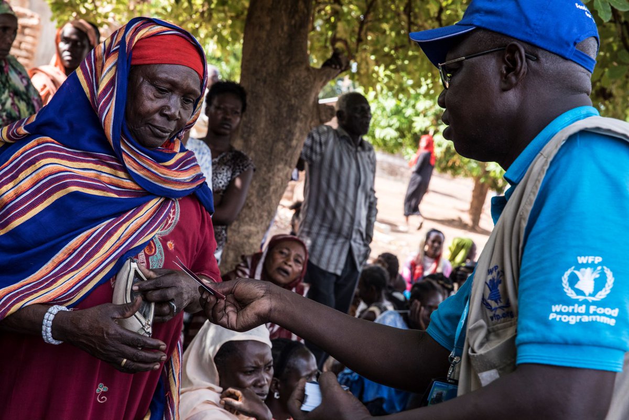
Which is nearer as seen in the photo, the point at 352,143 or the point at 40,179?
the point at 40,179

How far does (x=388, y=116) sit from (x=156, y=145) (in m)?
14.5

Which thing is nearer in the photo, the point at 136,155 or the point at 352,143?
the point at 136,155

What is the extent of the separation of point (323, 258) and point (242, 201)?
1470 millimetres

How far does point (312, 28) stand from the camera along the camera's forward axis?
6.25 meters

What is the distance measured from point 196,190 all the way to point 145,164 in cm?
31

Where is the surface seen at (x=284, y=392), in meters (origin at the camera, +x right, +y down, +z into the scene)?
(-0.19, 1.13, 3.82)

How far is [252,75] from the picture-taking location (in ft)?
16.8

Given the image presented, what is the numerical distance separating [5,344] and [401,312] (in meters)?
3.45

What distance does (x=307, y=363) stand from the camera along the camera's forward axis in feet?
12.9

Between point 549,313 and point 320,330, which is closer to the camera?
point 549,313

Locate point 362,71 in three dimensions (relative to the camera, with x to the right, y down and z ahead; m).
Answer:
(0.48, -1.39, 6.20)

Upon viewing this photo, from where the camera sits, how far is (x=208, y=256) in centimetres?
261

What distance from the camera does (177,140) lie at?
258cm

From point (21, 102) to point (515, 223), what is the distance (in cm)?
399

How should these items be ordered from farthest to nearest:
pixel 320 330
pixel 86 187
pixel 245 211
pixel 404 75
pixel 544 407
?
pixel 404 75 > pixel 245 211 > pixel 86 187 > pixel 320 330 > pixel 544 407

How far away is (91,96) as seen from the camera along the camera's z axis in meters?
2.27

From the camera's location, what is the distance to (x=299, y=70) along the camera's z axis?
5074mm

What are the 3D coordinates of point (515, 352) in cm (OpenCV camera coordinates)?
(42, 30, 129)

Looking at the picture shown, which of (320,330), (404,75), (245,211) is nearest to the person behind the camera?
(320,330)

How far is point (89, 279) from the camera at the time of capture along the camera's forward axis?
2.16m

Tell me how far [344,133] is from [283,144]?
968 mm

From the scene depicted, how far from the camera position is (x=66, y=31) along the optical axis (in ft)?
17.8
